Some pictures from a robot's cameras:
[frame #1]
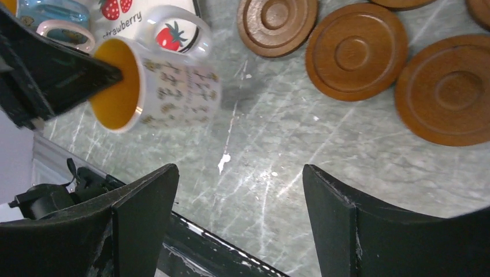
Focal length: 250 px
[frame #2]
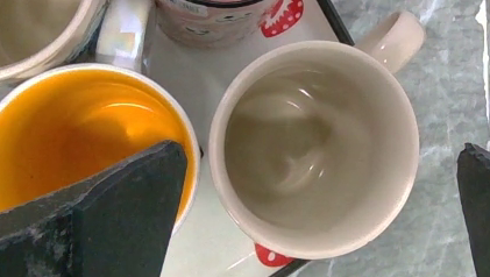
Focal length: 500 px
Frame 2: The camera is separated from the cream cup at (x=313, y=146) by three hundred thirty-nine millimetres.
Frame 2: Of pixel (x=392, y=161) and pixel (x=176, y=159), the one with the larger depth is pixel (x=392, y=161).
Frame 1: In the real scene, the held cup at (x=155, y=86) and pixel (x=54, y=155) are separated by five hundred thirty-five millimetres, point to point.
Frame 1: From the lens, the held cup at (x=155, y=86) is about two hundred sixteen millimetres away.
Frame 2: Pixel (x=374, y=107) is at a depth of two hundred forty-two millimetres.
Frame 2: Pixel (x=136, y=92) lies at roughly two hundred sixty millimetres from the camera.
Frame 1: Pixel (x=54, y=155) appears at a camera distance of five hundred eighty-five millimetres.
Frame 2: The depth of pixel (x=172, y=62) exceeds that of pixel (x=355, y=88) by ninety-nine millimetres.
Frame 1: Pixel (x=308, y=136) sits three hundred twenty-six millimetres from the camera.
